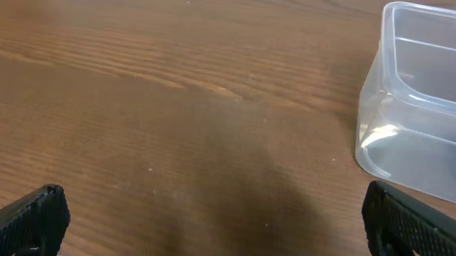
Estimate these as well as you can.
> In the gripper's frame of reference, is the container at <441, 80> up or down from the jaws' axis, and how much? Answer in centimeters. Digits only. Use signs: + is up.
-5.4
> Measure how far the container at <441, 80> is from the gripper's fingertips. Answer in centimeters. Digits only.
31.5
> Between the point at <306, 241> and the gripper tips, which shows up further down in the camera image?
the point at <306, 241>
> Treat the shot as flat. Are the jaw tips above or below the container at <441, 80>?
below
